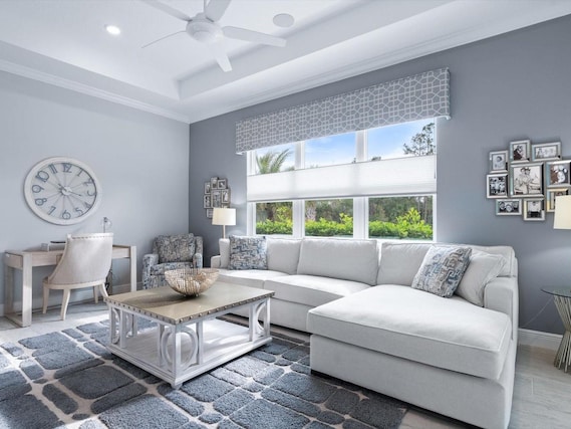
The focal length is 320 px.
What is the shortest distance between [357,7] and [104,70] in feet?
9.78

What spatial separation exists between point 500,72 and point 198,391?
11.6ft

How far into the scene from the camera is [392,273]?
9.71 ft

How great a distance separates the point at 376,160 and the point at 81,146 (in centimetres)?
379

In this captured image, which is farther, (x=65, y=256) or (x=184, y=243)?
(x=184, y=243)

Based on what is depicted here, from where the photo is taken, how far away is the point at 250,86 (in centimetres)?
425

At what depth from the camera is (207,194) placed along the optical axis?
5.23 meters

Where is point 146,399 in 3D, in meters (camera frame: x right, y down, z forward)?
(-0.82, 1.09, 1.89)

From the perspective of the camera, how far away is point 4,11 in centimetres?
309

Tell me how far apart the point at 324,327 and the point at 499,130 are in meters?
2.37

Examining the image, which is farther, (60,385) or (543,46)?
(543,46)

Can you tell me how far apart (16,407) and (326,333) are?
1.83 m

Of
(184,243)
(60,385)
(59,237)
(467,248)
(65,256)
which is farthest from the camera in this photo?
(184,243)

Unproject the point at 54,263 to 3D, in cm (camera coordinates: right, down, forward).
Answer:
(-250, 53, 349)

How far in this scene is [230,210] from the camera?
454 centimetres

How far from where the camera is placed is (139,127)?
4873mm

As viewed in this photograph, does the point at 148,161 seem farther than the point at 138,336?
Yes

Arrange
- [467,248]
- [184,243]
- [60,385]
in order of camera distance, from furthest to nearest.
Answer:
[184,243] > [467,248] > [60,385]

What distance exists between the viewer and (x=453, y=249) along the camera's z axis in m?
2.53

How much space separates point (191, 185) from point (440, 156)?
3.96m

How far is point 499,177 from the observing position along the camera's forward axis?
2.83m

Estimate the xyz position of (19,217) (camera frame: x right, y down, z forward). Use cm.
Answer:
(-307, 3, 372)

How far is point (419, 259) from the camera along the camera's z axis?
9.33ft
